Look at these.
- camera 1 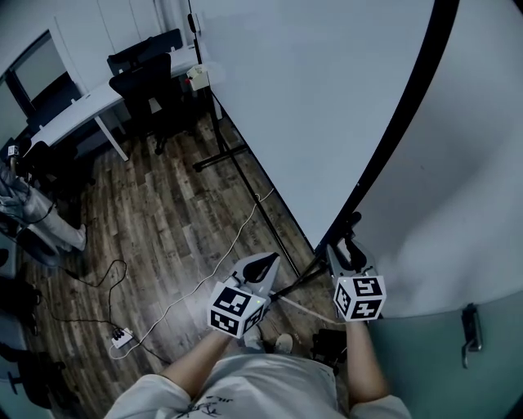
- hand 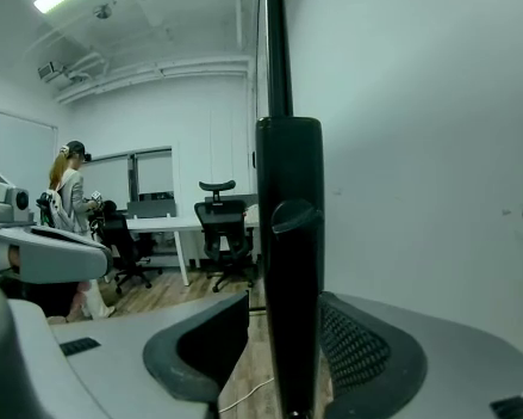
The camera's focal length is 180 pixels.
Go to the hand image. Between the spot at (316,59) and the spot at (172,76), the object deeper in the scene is the spot at (172,76).
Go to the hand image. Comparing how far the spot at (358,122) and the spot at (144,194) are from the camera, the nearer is the spot at (358,122).
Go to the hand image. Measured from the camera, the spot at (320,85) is 36.2 inches away.
